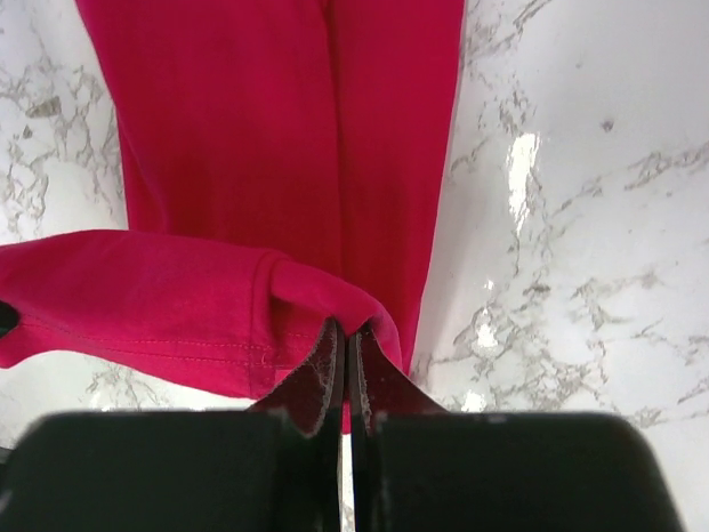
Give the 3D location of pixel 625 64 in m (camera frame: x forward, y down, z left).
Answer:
(0.177, -0.081, -0.108)

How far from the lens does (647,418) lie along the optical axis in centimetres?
23.8

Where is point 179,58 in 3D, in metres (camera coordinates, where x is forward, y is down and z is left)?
(0.205, -0.096, 0.081)

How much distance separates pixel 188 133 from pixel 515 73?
154mm

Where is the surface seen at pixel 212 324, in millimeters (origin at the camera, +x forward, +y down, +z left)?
(152, 20, 48)

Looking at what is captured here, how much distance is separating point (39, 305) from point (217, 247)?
0.236 ft

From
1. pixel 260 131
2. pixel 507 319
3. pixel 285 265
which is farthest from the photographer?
pixel 507 319

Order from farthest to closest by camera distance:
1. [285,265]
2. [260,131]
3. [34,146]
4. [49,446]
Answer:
[34,146], [260,131], [285,265], [49,446]

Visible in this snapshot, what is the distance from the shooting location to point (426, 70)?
0.617 feet

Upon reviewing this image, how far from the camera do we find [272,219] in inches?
8.91

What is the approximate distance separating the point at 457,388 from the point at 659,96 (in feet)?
0.567

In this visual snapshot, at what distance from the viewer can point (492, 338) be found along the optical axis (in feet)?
0.787

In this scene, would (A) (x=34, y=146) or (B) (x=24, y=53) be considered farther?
(A) (x=34, y=146)

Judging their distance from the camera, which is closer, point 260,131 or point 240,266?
point 240,266

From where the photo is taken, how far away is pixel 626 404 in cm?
23.8

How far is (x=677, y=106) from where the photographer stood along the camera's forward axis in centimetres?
17.8

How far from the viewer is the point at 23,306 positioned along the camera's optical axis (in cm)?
16.6

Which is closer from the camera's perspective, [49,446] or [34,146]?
[49,446]

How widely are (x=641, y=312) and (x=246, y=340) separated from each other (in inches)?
7.40

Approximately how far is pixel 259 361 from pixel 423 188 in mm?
109

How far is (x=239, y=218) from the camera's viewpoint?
0.230m

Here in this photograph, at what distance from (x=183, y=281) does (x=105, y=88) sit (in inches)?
5.65

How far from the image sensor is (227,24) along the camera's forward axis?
194 mm
